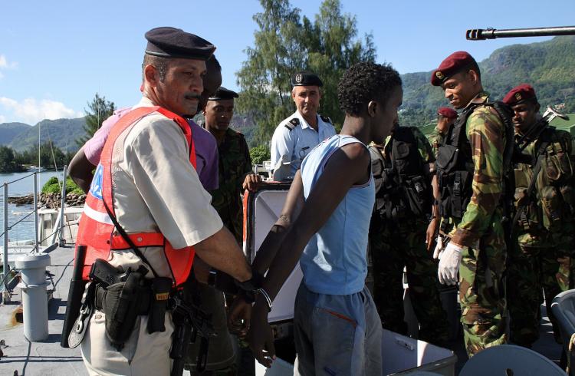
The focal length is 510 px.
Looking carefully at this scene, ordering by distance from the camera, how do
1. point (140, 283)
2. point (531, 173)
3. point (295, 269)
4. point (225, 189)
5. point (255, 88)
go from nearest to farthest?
point (140, 283) → point (295, 269) → point (225, 189) → point (531, 173) → point (255, 88)

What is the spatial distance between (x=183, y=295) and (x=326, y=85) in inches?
1467

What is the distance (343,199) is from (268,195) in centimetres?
110

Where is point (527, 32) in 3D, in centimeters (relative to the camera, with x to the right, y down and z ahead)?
(189, -123, 402)

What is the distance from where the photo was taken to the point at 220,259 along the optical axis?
1.86 metres

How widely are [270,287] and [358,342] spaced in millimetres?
425

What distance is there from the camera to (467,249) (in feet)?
10.8

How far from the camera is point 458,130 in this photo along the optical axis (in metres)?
3.49

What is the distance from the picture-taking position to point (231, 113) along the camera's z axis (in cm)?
428

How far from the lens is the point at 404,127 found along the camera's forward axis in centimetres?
461

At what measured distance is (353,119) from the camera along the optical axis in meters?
2.28

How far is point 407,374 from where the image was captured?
215 cm

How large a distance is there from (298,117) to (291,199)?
8.53ft

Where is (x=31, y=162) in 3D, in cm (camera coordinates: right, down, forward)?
(-2527, -254, 5028)

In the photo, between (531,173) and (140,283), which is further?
(531,173)

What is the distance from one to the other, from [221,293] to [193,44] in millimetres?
1695

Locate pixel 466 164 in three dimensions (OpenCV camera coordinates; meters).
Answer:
(1.24, -0.16, 3.53)

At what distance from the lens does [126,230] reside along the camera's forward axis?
1.82 metres

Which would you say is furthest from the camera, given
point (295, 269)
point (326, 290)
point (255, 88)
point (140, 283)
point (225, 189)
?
point (255, 88)

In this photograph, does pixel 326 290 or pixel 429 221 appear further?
pixel 429 221

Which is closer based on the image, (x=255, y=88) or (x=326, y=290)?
(x=326, y=290)

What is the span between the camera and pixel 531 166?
4.82 metres

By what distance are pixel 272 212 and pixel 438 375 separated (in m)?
1.46
